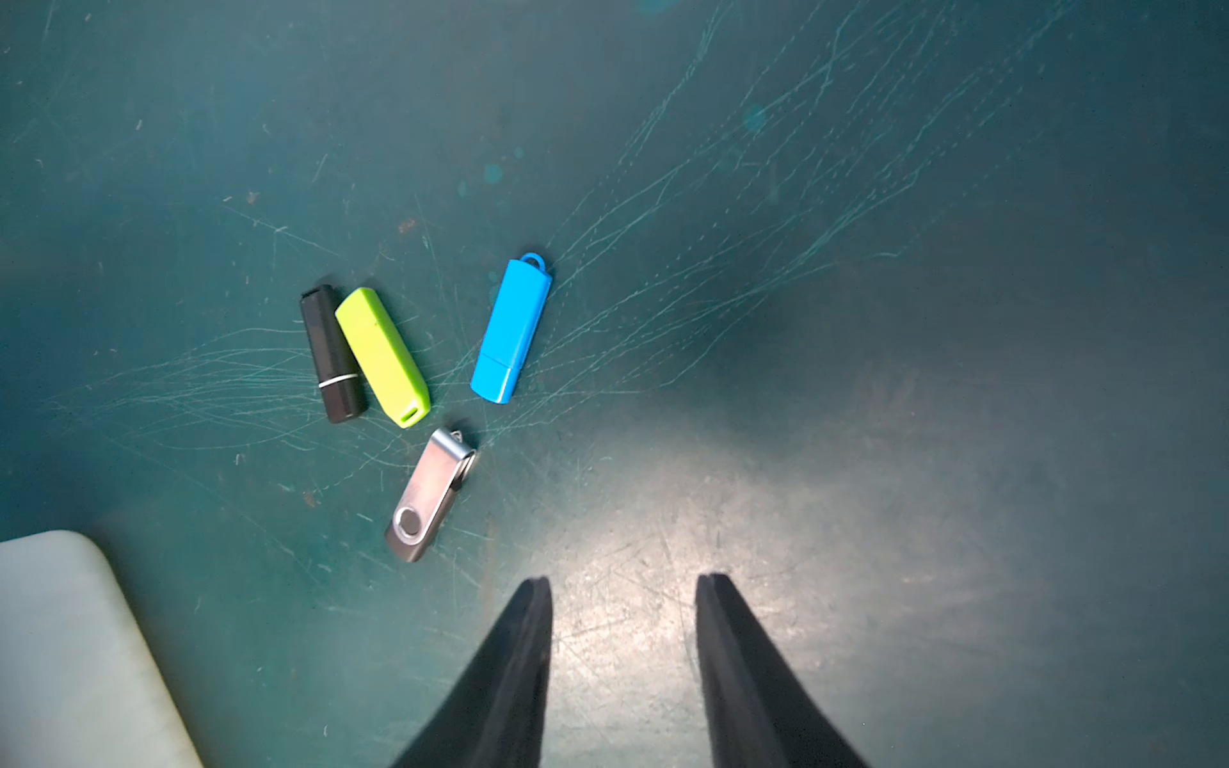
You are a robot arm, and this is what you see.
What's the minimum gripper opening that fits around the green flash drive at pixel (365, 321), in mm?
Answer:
The green flash drive at pixel (365, 321): about 22 millimeters.
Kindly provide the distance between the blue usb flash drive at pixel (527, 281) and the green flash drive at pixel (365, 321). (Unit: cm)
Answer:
7.9 centimeters
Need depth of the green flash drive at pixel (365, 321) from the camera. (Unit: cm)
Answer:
18.6 centimeters from the camera.
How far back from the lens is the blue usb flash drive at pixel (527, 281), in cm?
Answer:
About 16.3 centimeters.
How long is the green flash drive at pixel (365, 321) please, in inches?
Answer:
I'd put the green flash drive at pixel (365, 321) at 2.4 inches.
